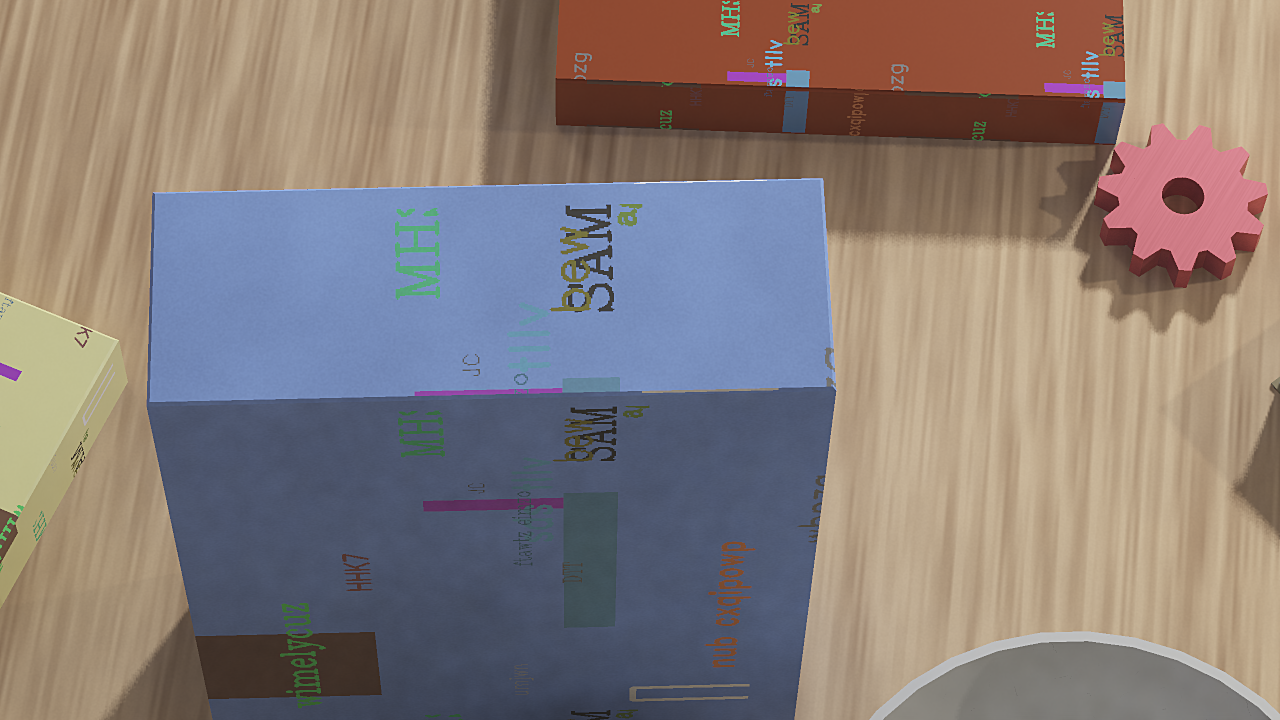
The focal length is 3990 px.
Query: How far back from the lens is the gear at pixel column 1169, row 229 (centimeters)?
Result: 122.1
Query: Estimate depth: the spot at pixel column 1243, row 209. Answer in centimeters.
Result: 122.5
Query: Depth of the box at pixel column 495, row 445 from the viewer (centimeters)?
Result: 98.0
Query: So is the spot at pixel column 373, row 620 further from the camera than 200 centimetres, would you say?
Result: nope
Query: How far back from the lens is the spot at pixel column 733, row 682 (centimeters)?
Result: 111.7
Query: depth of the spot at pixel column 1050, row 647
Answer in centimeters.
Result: 111.9
